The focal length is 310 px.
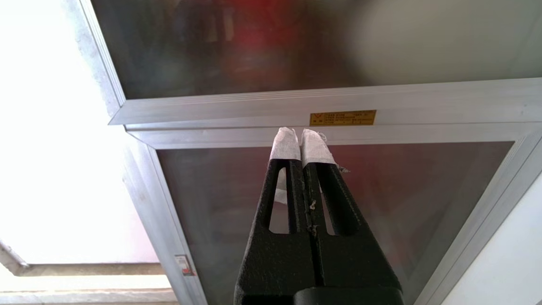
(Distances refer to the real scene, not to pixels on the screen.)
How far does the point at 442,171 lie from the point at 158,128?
449 mm

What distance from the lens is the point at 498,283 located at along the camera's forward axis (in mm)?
599

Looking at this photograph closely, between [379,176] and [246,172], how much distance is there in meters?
0.216

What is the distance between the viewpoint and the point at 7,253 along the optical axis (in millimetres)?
1023

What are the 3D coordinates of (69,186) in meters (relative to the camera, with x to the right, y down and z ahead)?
(-0.543, 0.092, 0.822)

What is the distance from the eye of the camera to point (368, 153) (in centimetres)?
46.7

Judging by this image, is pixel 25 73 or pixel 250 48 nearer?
pixel 250 48

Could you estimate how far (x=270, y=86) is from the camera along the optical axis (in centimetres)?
39.6

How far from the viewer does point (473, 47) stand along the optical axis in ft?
1.190

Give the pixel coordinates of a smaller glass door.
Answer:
[395, 207]

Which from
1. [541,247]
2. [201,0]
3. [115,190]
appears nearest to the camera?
[201,0]

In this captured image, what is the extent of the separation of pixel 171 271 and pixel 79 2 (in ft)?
1.824

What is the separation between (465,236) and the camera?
0.623 meters

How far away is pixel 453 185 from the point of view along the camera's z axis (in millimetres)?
518

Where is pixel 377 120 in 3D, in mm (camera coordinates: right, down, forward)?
(147, -45, 424)

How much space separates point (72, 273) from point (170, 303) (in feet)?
1.179

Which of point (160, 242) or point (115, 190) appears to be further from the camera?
point (115, 190)

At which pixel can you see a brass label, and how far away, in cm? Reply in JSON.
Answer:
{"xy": [342, 118], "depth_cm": 42.1}

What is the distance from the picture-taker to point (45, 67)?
603 mm
